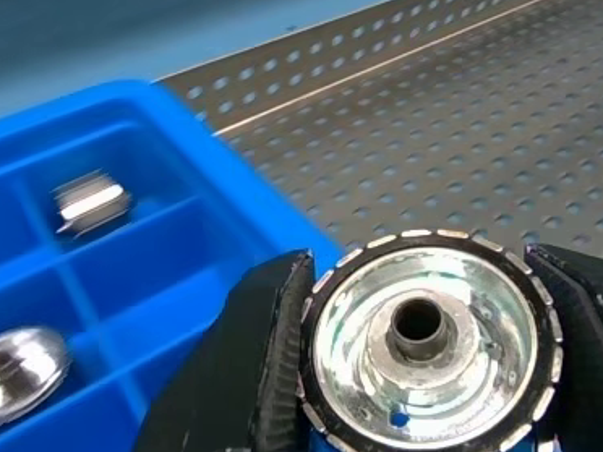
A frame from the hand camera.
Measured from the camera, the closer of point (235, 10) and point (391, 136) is point (391, 136).
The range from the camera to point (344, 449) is 83 mm.
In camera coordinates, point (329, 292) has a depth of 96 mm.
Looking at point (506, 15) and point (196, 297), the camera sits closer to point (196, 297).
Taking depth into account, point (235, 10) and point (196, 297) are 275 mm apart.
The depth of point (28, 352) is 210 mm.
